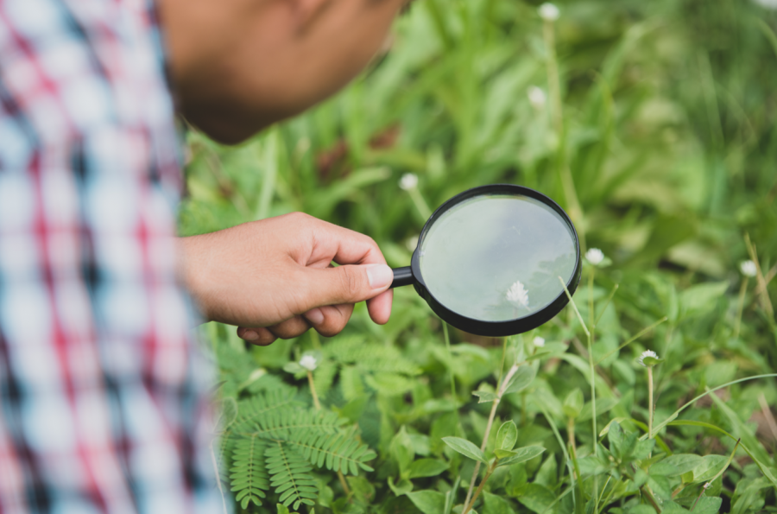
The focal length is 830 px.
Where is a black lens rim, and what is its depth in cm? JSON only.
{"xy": [507, 324], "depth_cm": 44.4}
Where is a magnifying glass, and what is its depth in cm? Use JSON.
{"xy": [495, 260], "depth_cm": 48.2}
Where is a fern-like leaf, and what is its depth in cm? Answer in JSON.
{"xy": [294, 422], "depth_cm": 47.8}
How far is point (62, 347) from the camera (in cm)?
33.6
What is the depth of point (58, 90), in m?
0.346
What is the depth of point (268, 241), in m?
0.449
